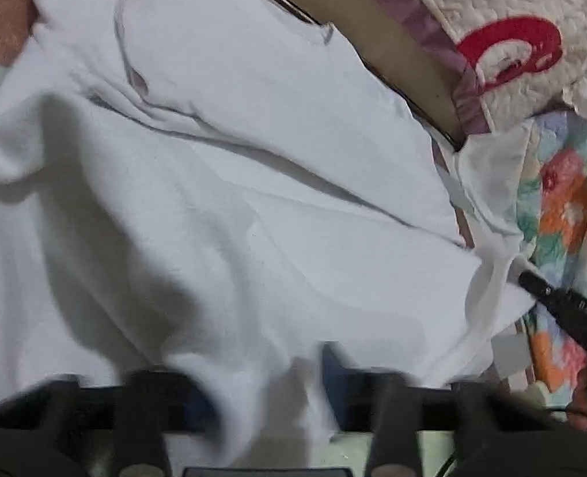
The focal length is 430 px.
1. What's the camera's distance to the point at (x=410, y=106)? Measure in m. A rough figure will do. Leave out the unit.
0.64
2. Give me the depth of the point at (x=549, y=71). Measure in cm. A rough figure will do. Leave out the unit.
60
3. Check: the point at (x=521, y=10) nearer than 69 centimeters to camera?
Yes
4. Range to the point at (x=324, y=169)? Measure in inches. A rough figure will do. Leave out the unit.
12
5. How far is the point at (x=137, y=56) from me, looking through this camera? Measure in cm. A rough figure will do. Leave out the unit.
19
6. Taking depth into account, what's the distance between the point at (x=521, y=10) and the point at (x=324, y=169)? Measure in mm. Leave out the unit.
432
